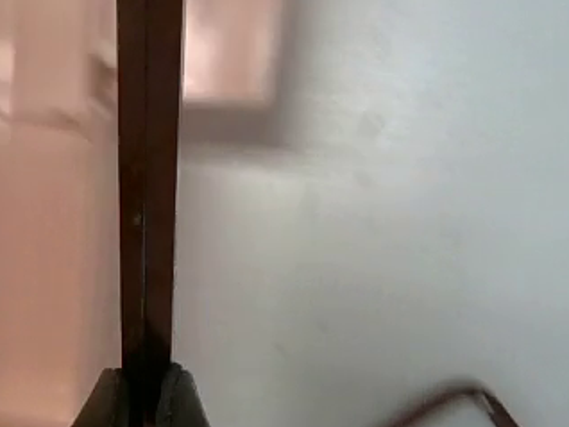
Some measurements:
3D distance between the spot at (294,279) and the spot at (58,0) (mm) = 168
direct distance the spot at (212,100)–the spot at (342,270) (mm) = 97
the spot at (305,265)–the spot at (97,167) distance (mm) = 107
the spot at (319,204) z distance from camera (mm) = 325
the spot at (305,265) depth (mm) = 327
